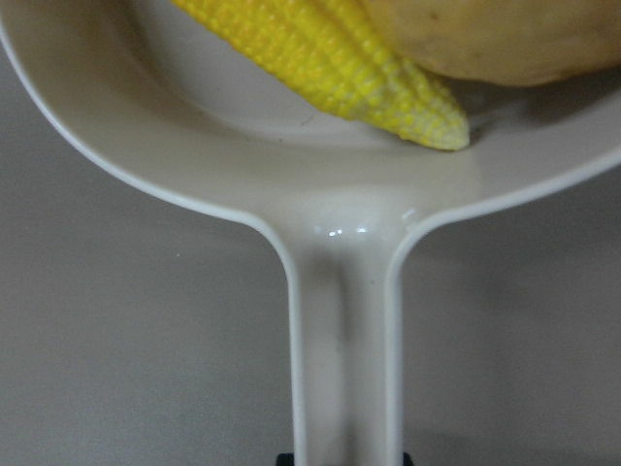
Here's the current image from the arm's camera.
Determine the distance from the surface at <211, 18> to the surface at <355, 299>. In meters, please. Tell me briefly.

Around 0.094 m.

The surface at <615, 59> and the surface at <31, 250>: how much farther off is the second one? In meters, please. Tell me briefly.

Roughly 0.117 m farther from the camera.

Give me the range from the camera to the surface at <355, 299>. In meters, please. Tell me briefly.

Somewhere near 0.134 m.

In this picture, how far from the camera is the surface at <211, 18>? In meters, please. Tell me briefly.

0.135 m.

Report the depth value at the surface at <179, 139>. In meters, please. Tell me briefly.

Approximately 0.152 m.

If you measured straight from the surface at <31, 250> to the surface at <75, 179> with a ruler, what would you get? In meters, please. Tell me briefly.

About 0.049 m, straight-line.

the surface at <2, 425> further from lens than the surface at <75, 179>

Yes.

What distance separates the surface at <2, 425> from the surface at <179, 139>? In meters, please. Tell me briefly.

Just about 0.229 m.

